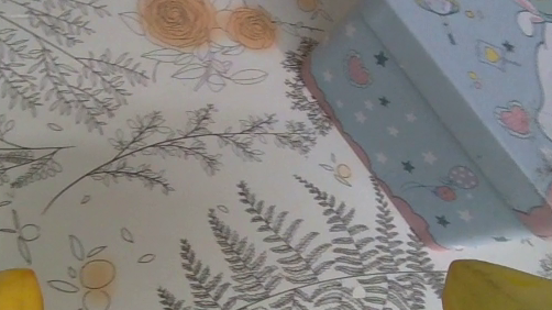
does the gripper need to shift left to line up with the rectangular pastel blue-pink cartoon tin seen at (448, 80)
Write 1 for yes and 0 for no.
0
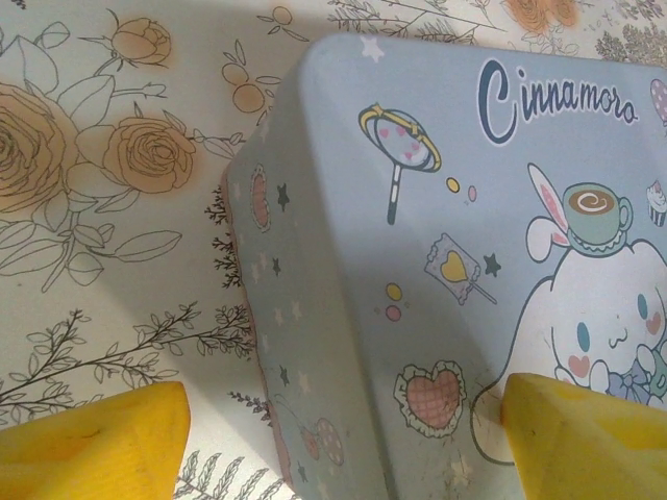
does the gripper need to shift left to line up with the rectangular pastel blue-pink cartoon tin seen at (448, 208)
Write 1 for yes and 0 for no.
0
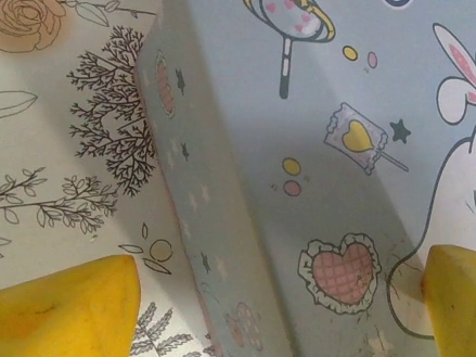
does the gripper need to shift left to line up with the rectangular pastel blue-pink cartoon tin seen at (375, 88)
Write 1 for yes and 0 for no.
0
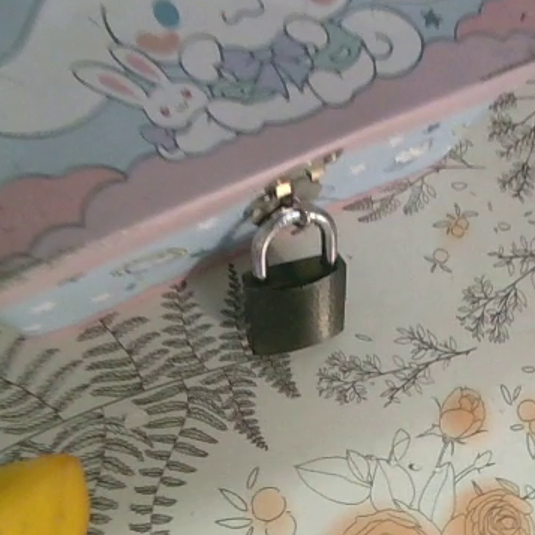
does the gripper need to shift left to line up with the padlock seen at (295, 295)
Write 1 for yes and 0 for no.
1
